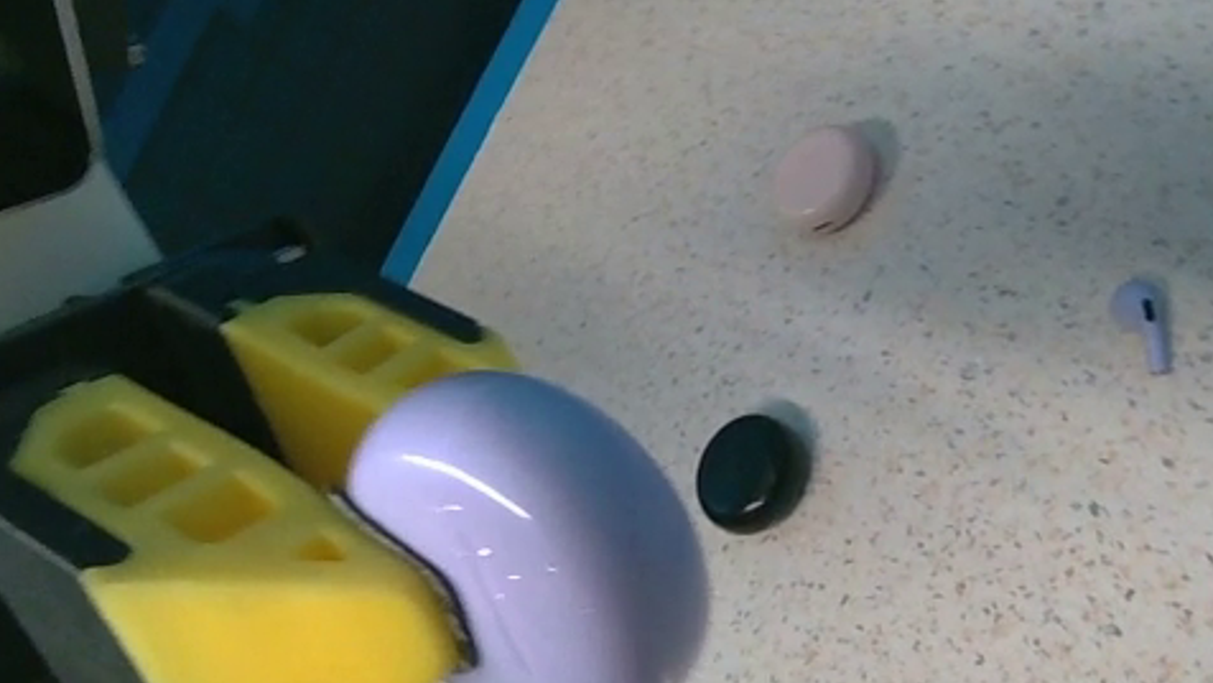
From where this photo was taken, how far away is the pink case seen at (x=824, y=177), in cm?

about 42.5 centimetres

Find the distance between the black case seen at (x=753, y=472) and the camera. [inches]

about 15.4 inches

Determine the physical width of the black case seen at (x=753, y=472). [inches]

about 1.8 inches

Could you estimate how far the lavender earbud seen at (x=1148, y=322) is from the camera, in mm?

about 314 millimetres

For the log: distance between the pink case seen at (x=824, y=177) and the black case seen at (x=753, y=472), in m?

about 0.132 metres

